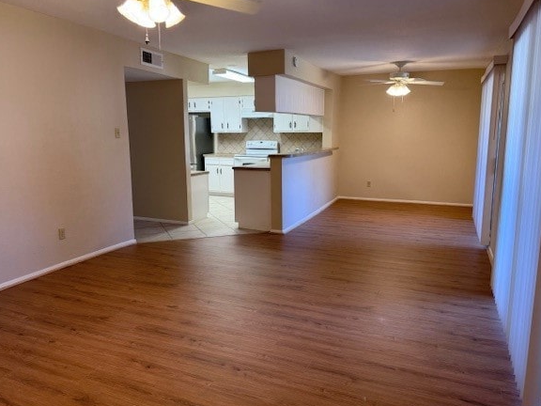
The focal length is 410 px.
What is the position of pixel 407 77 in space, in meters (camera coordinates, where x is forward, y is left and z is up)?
(6.42, -2.14, 1.97)

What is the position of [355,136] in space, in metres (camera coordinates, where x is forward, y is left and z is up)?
(8.07, -1.67, 1.31)

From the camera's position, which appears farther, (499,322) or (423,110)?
(423,110)

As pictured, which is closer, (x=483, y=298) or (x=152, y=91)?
(x=483, y=298)

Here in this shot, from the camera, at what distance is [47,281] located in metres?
3.77

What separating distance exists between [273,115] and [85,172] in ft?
15.3

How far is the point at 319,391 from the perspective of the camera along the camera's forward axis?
2.21m

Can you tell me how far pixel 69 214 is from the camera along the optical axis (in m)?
4.15

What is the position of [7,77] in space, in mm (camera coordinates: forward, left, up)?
(3457, 2254, 1073)

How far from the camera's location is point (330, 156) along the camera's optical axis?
24.9 ft

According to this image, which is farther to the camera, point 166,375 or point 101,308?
point 101,308

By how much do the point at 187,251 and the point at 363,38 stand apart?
314cm

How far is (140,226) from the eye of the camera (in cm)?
605

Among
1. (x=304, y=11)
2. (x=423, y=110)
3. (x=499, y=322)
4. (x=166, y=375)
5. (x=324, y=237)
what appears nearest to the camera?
(x=166, y=375)

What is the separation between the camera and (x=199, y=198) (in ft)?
20.9

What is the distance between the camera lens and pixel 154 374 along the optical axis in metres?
2.35

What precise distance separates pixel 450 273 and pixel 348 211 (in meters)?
3.10

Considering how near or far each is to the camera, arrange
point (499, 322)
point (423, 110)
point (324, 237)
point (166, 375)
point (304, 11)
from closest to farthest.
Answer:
point (166, 375), point (499, 322), point (304, 11), point (324, 237), point (423, 110)

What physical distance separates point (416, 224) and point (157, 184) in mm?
3961

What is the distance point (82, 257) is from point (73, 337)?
5.82 feet

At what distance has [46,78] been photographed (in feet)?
12.5

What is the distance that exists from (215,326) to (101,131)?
8.90 feet

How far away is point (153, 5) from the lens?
7.44 feet
